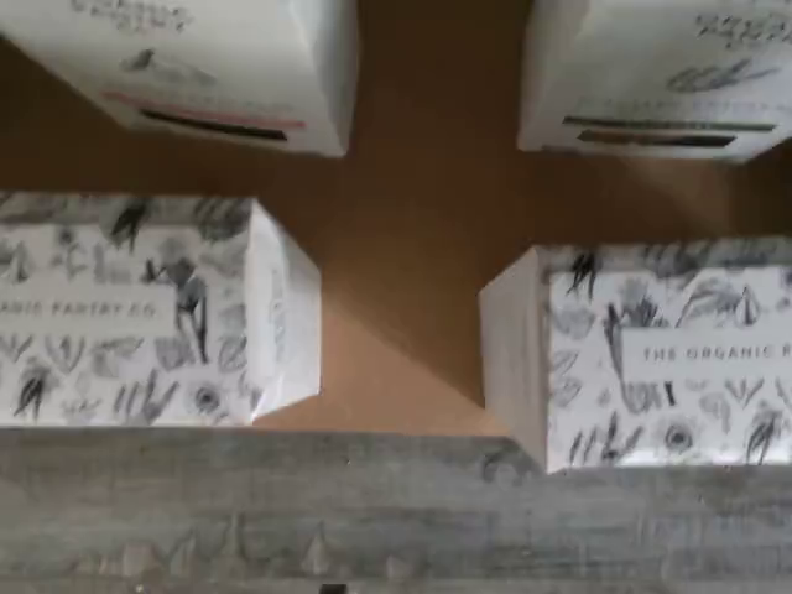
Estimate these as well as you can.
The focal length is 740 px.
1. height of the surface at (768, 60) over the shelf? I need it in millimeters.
132
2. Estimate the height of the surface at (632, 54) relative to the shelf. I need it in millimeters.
129
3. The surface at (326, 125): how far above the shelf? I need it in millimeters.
62
